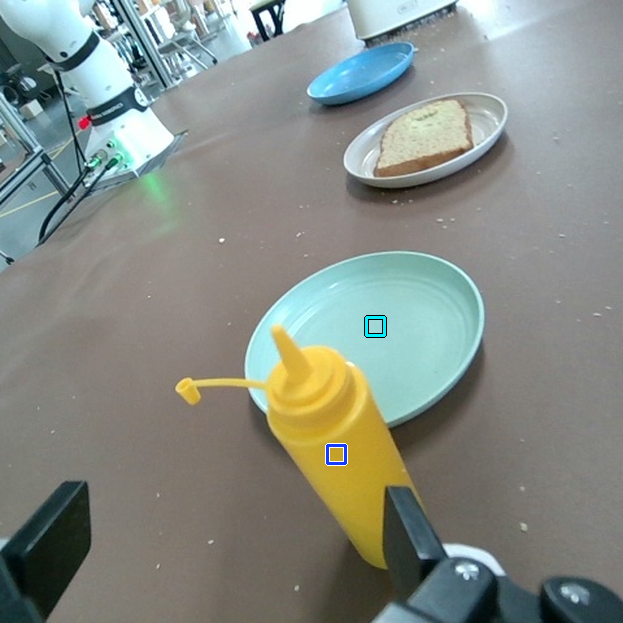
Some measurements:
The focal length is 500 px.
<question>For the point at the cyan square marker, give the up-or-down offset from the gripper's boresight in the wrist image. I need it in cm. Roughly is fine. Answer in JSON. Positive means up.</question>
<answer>{"up_cm": 2}</answer>
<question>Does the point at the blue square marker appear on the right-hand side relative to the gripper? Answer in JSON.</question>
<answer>{"result": true}</answer>
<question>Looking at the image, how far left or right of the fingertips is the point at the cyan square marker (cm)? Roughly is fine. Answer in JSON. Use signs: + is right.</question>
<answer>{"right_cm": 10}</answer>
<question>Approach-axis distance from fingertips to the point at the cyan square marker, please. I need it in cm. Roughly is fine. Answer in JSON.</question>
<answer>{"result_cm": 27}</answer>
